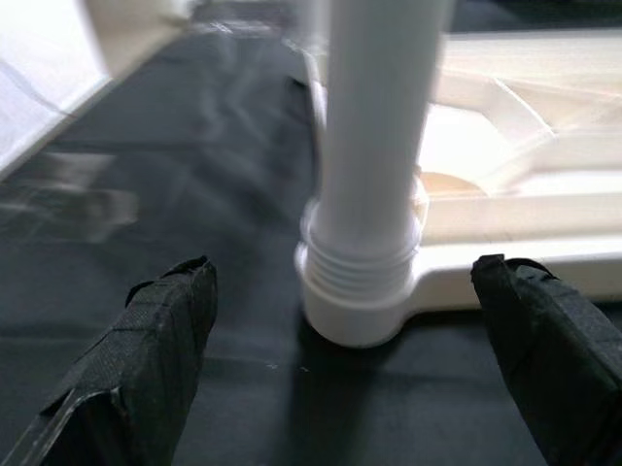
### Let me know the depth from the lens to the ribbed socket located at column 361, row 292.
About 16.3 cm.

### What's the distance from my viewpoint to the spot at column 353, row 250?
About 15.3 cm.

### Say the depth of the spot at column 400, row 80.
About 11.4 cm.

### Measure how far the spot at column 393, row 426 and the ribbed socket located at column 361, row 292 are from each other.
About 5.3 cm.

